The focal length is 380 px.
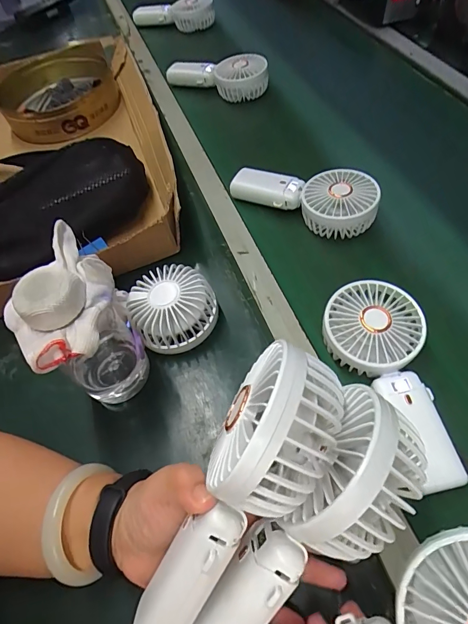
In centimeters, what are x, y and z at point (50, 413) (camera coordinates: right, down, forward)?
(-17.5, 9.7, 36.3)

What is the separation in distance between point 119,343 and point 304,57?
0.812 metres

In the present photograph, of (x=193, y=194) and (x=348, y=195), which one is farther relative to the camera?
(x=193, y=194)

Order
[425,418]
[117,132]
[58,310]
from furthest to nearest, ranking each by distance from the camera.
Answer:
1. [117,132]
2. [425,418]
3. [58,310]

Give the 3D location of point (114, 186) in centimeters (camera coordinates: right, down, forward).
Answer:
(-14.4, -15.1, 45.9)

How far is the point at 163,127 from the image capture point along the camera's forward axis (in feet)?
1.988

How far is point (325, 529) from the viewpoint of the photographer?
0.583ft

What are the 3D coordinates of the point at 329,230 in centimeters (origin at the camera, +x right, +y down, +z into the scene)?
(11.3, -9.6, 45.3)

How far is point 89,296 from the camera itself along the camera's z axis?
10.67 inches

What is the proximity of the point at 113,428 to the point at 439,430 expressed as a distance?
278 millimetres

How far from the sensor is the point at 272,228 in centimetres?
51.0

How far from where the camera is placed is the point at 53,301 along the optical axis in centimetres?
24.8

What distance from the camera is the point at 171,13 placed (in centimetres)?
76.5

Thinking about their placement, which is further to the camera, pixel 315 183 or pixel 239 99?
pixel 239 99

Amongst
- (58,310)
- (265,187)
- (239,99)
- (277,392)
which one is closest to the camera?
(277,392)

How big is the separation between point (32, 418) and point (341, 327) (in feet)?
0.996

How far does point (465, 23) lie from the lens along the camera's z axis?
0.651m

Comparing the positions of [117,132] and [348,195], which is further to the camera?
[117,132]

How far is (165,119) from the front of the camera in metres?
0.603

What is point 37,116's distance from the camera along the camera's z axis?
53.8cm

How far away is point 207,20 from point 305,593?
0.995 meters

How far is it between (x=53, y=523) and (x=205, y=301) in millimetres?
211

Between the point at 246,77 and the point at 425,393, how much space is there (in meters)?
0.551
